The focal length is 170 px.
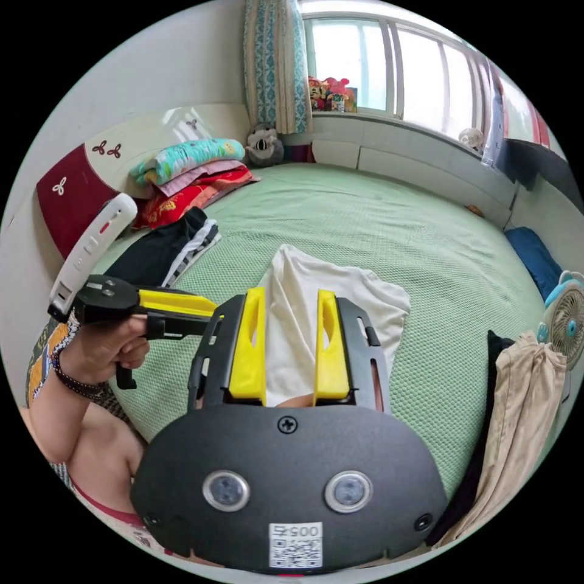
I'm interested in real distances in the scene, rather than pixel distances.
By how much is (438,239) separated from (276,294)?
57.5 cm

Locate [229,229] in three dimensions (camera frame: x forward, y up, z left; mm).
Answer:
(475, 200, 201)

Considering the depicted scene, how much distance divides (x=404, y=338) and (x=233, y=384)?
27.2cm

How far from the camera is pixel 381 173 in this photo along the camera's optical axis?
39.67 inches

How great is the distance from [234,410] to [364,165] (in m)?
1.524

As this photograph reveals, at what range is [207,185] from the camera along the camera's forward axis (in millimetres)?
623

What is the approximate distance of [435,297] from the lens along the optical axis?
0.934ft

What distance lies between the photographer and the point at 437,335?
0.762 feet

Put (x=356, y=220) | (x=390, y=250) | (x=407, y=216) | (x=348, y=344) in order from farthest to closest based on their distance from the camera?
(x=407, y=216), (x=356, y=220), (x=390, y=250), (x=348, y=344)

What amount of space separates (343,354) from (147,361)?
14.04 inches

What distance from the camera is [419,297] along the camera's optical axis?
0.290 metres

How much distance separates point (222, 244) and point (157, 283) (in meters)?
0.196

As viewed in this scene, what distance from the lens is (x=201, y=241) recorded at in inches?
14.38

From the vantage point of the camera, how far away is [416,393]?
7.23 inches

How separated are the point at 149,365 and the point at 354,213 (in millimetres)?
684

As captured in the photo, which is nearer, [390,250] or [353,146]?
[390,250]

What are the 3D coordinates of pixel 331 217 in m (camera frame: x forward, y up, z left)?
(0.491, 0.242, -0.115)

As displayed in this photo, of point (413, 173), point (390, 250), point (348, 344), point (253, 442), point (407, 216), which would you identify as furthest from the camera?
point (413, 173)

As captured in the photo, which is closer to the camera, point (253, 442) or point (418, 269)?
point (253, 442)

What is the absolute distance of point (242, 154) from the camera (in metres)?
0.745

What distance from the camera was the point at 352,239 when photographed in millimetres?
409

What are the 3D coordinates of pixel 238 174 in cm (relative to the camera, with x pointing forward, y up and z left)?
(74.8, 64.5, 30.0)

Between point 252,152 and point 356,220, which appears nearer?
point 356,220
